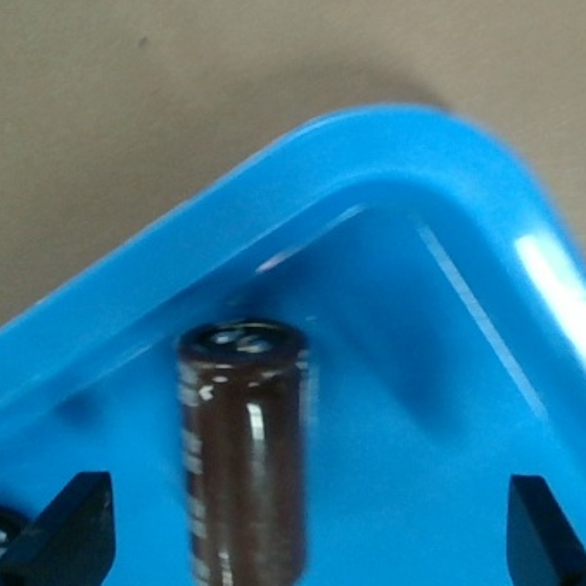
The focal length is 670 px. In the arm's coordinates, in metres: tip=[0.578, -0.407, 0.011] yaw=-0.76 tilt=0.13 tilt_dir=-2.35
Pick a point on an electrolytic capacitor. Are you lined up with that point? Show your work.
Electrolytic capacitor: at (244, 458)
Going straight down, the gripper lands at: (310, 511)
Gap right in the image ~ -0.011 m
Gap up in the image ~ 0.024 m
Image right, in the arm's axes = (cos(yaw), sin(yaw)) = (cos(-0.76), sin(-0.76)) = (0.725, -0.689)
Image up, in the arm's axes = (-sin(yaw), cos(yaw)) = (0.689, 0.725)
Move = gap right * image right + gap up * image up = -0.011 * (0.725, -0.689) + 0.024 * (0.689, 0.725) = (0.009, 0.025) m
New position = tip + move = (0.578, -0.407) + (0.009, 0.025) = (0.587, -0.382) m
Distance to move = sqrt(0.009**2 + 0.025**2) = 0.027 m
Lined up (within 0.02 m)? 0.027 >= 0.02, so no
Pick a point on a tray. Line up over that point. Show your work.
Tray: at (554, 286)
Going straight down, the gripper lands at: (310, 511)
Gap right in the image ~ 0.052 m
Gap up in the image ~ 0.062 m
Image right, in the arm's axes = (cos(yaw), sin(yaw)) = (cos(-0.76), sin(-0.76)) = (0.725, -0.689)
Image up, in the arm's axes = (-sin(yaw), cos(yaw)) = (0.689, 0.725)
Move = gap right * image right + gap up * image up = 0.052 * (0.725, -0.689) + 0.062 * (0.689, 0.725) = (0.080, 0.009) m
New position = tip + move = (0.578, -0.407) + (0.080, 0.009) = (0.658, -0.398) m
Distance to move = sqrt(0.080**2 + 0.009**2) = 0.081 m
Lined up before moving (within 0.02 m)? 0.081 >= 0.02, so no
